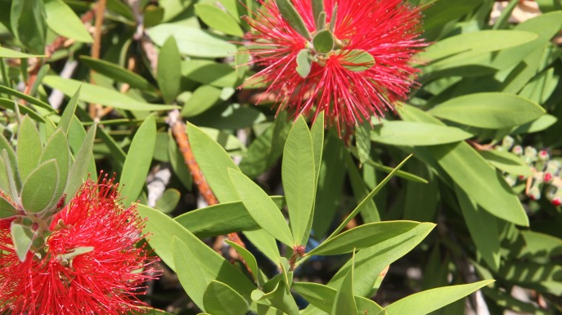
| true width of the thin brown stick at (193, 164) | 0.005 m |
